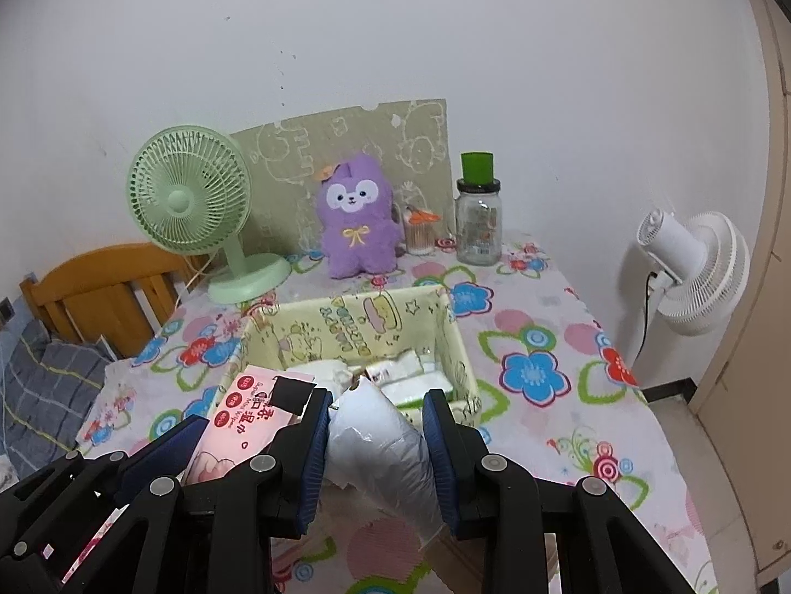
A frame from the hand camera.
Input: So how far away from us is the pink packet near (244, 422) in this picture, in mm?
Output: Close to 129 mm.
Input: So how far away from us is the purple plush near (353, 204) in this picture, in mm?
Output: Close to 542 mm.
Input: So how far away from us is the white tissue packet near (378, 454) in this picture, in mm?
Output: Close to 97 mm.
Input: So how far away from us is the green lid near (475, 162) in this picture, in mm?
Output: Close to 462 mm.
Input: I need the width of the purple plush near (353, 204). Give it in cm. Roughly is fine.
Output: Something like 12 cm.
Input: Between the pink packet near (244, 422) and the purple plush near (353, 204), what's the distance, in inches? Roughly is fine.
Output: Straight line: 19 in.
